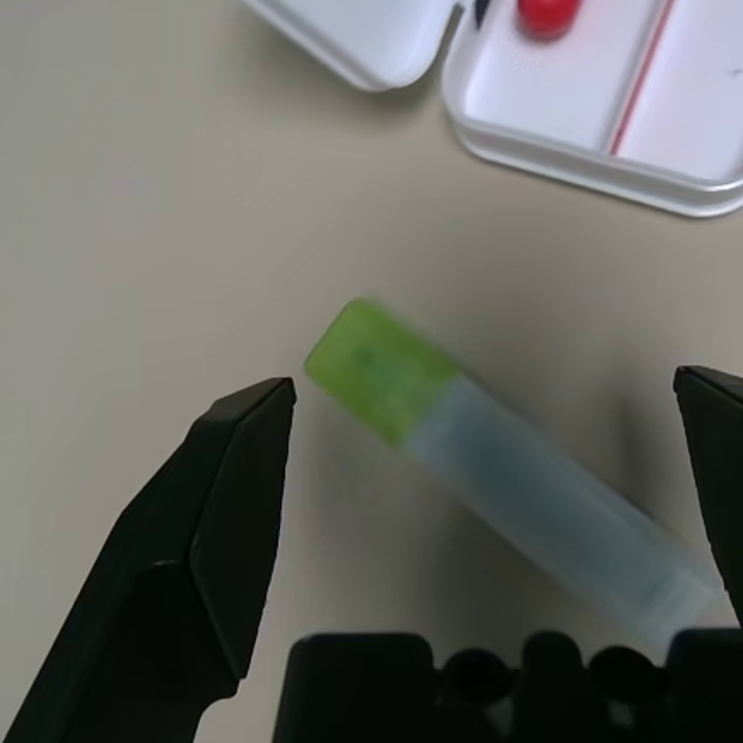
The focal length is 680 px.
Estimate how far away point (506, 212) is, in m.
0.18
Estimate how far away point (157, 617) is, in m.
0.08
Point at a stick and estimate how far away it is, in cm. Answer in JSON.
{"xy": [487, 470], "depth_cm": 16.5}
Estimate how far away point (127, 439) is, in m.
0.20
